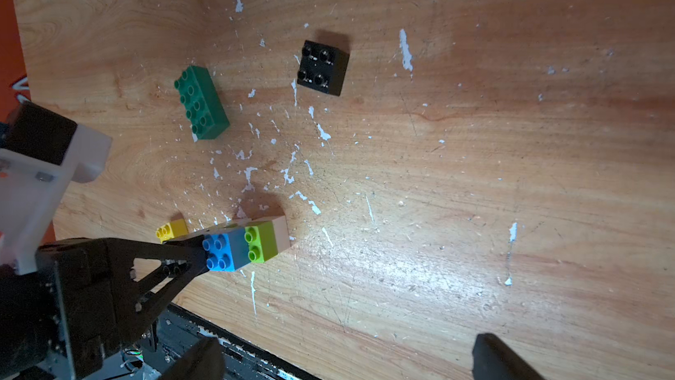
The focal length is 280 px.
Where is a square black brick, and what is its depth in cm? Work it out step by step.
Pixel: (324, 61)
Opposite edges: (300, 62), (344, 74)
Span in pixels = √((344 - 300)² + (74 - 62)²) = 46 px
Actual span ≈ 3.6 cm
Depth = focal length · actual span / span in pixels = 280 · 3.6 / 46 = 21.9 cm
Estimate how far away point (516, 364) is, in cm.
7.7
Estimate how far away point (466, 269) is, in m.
0.205
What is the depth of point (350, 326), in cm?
26.2
